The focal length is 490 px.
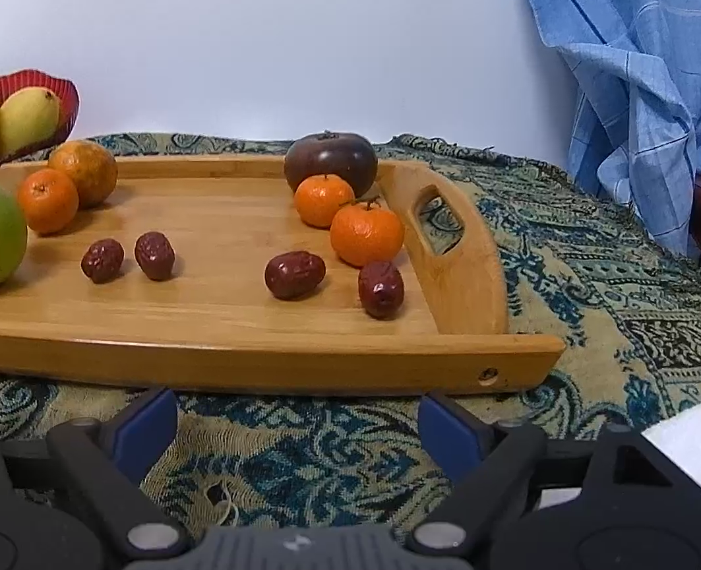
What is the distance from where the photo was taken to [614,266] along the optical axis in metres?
0.322

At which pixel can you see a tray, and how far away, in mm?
(186,344), 167 mm

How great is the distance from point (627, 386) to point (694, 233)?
51.3 cm

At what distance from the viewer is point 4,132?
43.3cm

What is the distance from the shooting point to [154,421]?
0.106 m

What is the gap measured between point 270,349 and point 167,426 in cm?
6.0

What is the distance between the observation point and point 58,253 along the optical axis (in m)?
0.255

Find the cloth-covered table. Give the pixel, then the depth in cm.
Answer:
[634,318], 26.0 cm

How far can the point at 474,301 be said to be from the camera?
8.40 inches

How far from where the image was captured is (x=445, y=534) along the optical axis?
0.059 meters

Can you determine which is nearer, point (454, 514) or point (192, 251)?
point (454, 514)

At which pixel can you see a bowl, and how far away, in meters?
(0, 119), 0.431 meters

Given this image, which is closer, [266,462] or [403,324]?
[266,462]

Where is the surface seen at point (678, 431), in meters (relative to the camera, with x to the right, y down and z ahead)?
(0.134, 0.059, 0.160)

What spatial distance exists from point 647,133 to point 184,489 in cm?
61.9

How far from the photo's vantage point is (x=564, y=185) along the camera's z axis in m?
0.543

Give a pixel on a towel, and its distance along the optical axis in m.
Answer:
[667,33], 0.521 m

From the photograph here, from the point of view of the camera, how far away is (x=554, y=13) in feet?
2.019

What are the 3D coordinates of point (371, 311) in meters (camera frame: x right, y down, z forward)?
(0.010, 0.012, 0.221)

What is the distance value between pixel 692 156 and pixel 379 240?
52.0 cm

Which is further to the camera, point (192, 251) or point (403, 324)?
point (192, 251)
